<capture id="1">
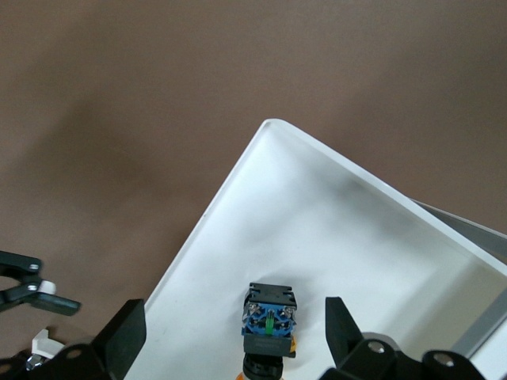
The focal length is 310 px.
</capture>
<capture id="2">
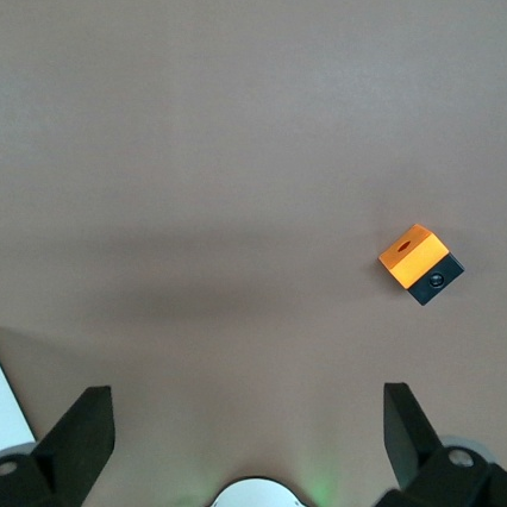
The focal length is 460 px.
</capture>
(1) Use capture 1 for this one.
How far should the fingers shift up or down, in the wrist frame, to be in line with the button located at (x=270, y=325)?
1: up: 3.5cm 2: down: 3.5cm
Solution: 2
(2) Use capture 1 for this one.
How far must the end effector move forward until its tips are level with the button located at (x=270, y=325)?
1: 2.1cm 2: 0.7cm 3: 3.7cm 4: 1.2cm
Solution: 3
